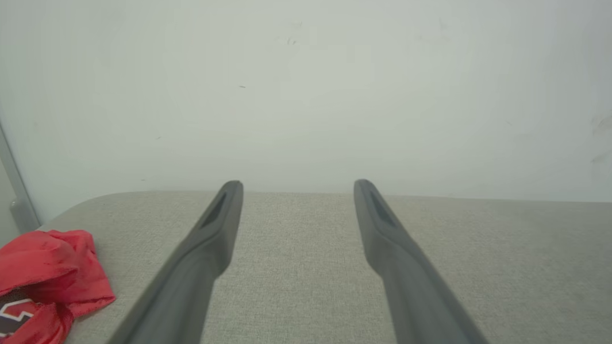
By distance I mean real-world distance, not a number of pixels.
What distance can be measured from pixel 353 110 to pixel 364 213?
559 mm

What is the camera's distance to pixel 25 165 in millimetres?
697

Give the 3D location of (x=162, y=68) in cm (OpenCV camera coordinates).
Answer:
(-30.9, -22.3, 59.6)

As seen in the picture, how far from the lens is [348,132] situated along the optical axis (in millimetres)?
642

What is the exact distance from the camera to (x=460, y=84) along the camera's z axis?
59.5 cm

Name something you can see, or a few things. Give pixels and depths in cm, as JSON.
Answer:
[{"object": "garment", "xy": [23, 298], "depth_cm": 22.4}]

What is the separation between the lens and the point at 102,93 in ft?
2.032

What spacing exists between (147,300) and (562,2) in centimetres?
81.2

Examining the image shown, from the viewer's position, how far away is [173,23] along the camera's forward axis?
22.08 inches

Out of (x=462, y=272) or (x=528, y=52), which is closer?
(x=462, y=272)

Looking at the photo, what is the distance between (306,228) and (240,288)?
0.420ft

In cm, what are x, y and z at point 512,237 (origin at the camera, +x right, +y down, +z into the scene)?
(28.2, 9.0, 37.4)

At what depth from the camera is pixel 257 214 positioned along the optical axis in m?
0.424

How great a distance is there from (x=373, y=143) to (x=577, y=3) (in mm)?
497

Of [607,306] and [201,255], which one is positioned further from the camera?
[607,306]

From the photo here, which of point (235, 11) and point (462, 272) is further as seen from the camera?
point (235, 11)

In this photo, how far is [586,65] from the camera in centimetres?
57.1

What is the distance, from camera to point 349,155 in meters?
0.664
